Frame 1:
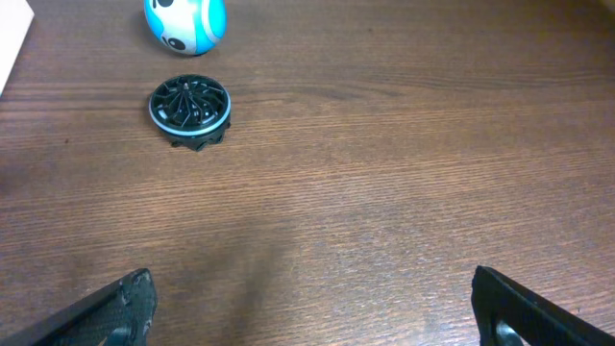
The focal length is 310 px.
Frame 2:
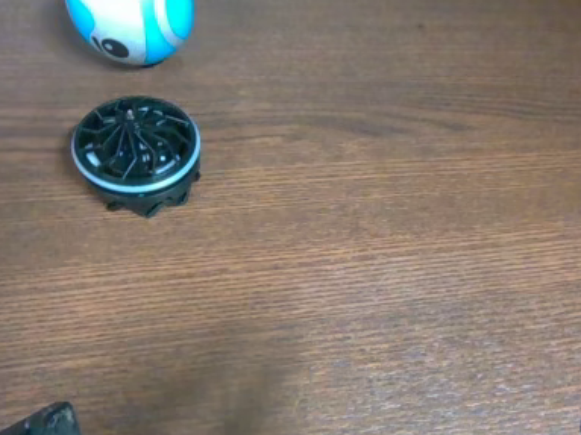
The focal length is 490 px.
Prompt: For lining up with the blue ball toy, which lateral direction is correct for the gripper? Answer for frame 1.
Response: left

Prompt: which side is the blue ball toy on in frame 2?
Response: left

